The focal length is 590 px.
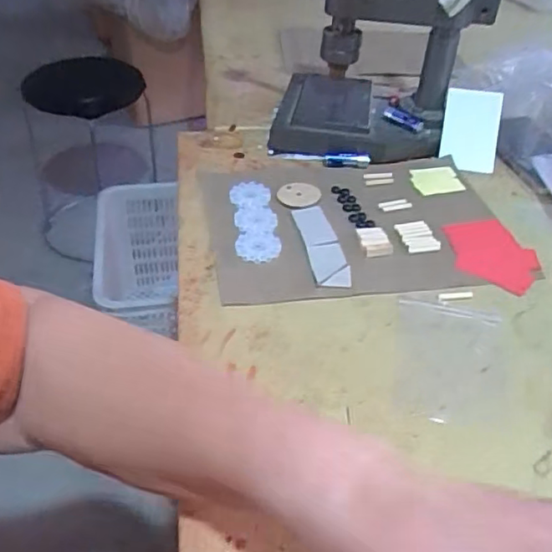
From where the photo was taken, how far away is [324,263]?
49.9 cm

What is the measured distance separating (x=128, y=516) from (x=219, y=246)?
74.9 cm

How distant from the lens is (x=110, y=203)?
4.551ft

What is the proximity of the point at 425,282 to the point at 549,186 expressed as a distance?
236 millimetres

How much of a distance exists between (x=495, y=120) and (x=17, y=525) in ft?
3.33

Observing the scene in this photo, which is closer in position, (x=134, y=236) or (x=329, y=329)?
(x=329, y=329)

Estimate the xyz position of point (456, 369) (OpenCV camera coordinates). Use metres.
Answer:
(0.130, 0.067, 0.423)

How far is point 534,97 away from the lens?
0.73 metres

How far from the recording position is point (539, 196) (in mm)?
616

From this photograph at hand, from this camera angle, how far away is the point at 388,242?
0.54 m

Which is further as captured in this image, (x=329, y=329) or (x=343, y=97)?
(x=343, y=97)

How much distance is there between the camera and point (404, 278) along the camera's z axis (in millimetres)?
498

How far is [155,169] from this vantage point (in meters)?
2.02

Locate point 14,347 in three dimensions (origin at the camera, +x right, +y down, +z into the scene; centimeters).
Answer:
(-13.2, 3.6, 29.6)

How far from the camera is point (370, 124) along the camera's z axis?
2.156ft

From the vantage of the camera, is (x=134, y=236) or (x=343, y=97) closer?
(x=343, y=97)

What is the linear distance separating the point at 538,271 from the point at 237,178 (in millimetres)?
298

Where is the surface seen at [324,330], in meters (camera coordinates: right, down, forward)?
(0.037, 0.041, 0.443)

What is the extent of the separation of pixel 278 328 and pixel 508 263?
0.22 m

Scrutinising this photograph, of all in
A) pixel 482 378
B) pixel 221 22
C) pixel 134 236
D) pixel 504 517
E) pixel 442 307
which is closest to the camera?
pixel 504 517

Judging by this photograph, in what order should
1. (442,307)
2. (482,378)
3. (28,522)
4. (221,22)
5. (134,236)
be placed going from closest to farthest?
1. (482,378)
2. (442,307)
3. (221,22)
4. (28,522)
5. (134,236)

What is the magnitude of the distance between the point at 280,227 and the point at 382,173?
0.16 meters

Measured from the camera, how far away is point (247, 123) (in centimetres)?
72.4
